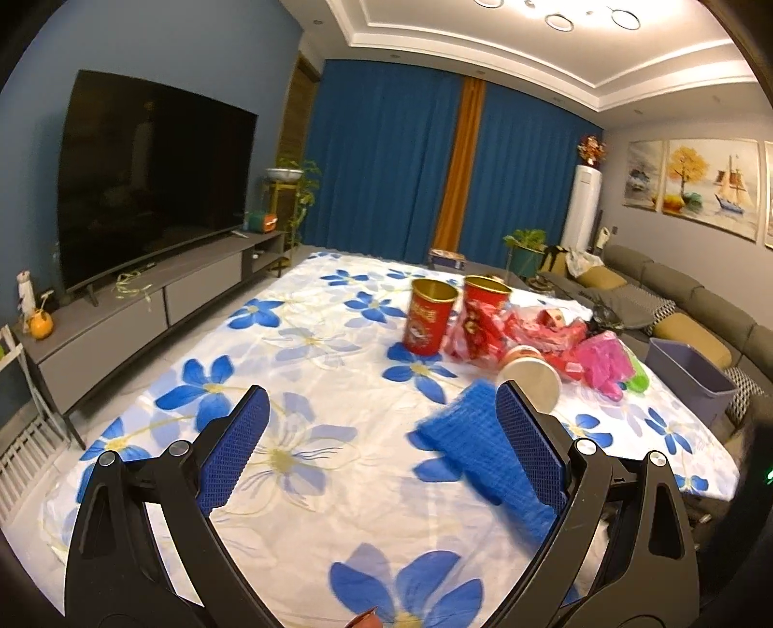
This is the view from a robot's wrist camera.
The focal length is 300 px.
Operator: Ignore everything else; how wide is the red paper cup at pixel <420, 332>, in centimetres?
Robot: 4.9 centimetres
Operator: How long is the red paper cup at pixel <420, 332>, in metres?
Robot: 0.104 metres
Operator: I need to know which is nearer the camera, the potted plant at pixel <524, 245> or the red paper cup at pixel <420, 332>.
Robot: the red paper cup
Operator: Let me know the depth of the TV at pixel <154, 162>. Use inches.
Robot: 36.5 inches
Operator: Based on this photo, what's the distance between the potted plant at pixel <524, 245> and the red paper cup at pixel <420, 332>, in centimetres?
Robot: 141.1 centimetres
